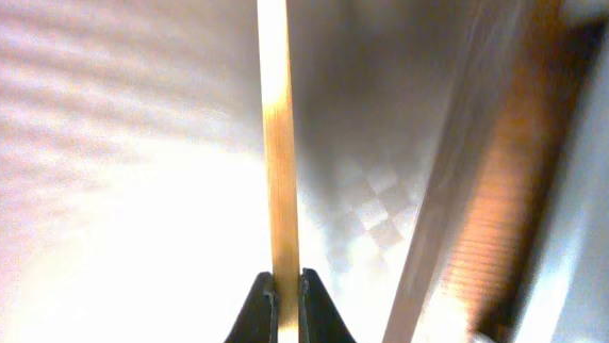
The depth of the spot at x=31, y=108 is 17.3cm.
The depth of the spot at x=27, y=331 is 18.7cm.
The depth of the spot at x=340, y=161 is 17.3cm.
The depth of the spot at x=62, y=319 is 18.6cm.
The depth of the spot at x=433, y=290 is 17.9cm.
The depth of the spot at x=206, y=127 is 17.3cm.
